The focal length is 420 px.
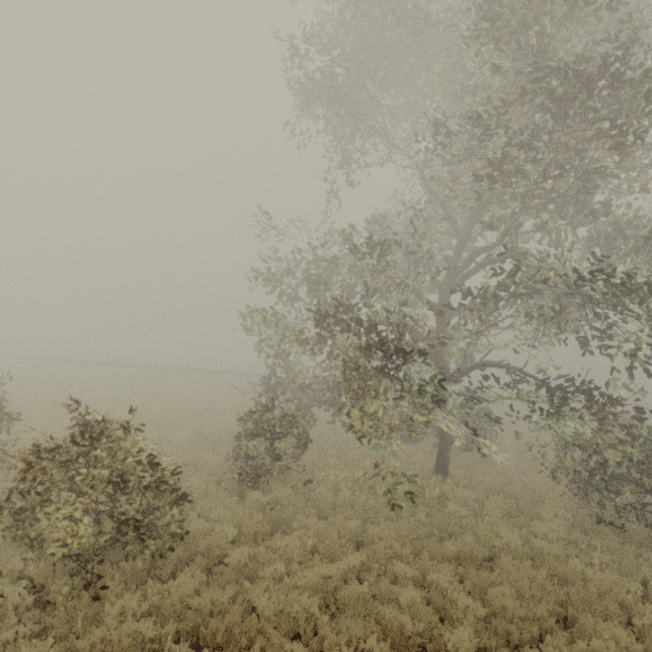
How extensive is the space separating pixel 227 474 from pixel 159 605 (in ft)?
16.3

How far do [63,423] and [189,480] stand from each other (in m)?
9.14

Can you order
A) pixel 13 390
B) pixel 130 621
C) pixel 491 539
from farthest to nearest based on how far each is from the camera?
pixel 13 390 > pixel 491 539 > pixel 130 621

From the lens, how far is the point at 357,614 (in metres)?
6.35

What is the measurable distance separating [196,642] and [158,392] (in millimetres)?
20525

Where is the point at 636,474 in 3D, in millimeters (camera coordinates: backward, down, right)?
(-10730, 3905, 8188)

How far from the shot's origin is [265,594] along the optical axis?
7.33 meters

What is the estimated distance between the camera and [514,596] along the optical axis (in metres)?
6.98

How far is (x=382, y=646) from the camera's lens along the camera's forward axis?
245 inches

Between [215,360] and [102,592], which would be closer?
[102,592]

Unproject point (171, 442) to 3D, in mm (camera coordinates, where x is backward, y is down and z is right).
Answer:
(-15278, 4187, -5509)

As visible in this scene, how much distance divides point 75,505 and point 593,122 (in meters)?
11.0

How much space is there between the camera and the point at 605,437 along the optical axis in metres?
9.95

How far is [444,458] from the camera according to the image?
14.0m

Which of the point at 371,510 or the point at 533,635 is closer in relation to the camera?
the point at 533,635

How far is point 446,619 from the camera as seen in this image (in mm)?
6742

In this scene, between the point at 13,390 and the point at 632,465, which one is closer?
the point at 632,465

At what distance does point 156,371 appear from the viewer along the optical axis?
114ft

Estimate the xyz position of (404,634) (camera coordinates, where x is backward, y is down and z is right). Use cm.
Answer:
(-647, 477, 123)

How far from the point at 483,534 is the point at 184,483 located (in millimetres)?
7610

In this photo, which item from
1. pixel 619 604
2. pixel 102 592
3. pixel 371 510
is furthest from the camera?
pixel 371 510

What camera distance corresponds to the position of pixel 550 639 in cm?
667
